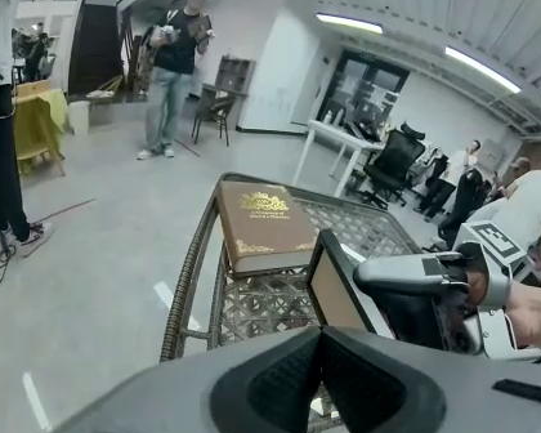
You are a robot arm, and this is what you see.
Prompt: From the surface at column 484, row 304, how far is the surface at column 379, row 326? (in m) Leave out the unit.
Response: 0.09

Prompt: what is distance of the surface at column 379, row 326 to the camera
(in m) Leave out the unit.
Response: 0.12

Prompt: The surface at column 272, row 230 and the surface at column 439, row 72: which of them is farther from the lens?
Response: surface at column 439, row 72

Prompt: Guess how far the surface at column 398, row 184 is from the lens. (in m) Leave out the unit.
Response: 1.95

Prompt: Judging from the image, how far is the surface at column 351, row 74 from the surface at column 272, row 230? (in m) Leave out the unit.
Response: 5.63

Prompt: Looking at this photo, what's the depth of the surface at column 351, row 74? (in m) Leave out the unit.
Response: 4.12

Prompt: Report the depth value at the surface at column 484, row 304. (in m) Leave out the unit.
Response: 0.09

